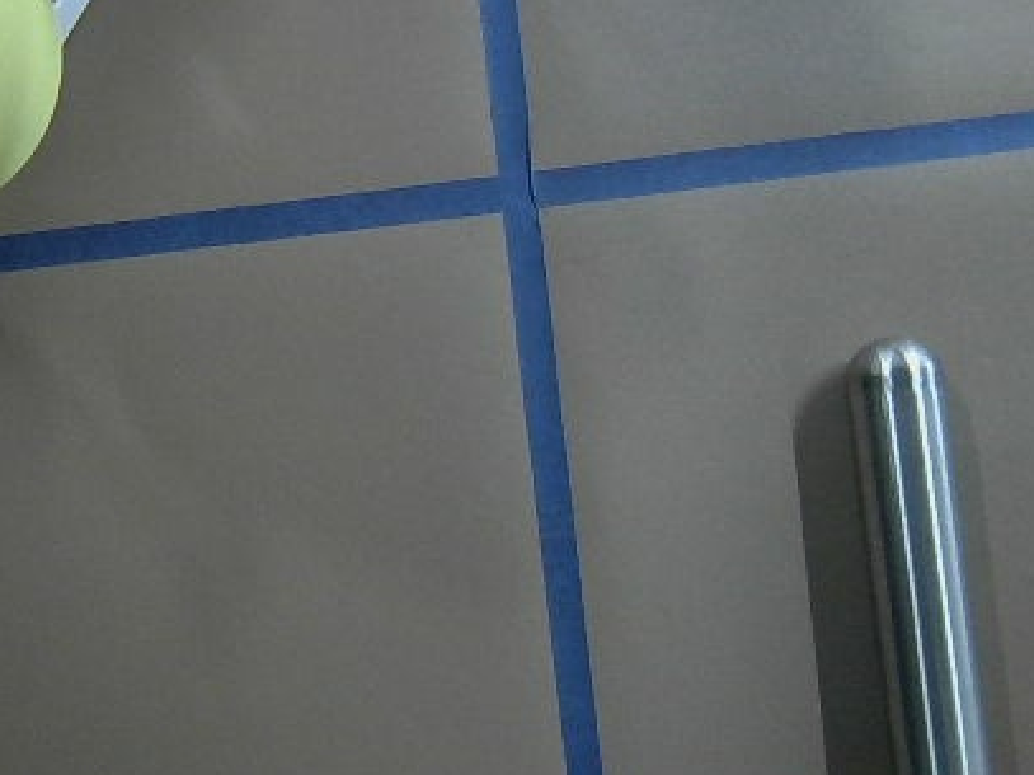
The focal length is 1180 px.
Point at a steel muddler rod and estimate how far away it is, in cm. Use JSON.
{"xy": [936, 651], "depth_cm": 30.4}
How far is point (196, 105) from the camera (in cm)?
31.9
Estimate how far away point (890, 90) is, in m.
0.314
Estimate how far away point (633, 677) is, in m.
0.323
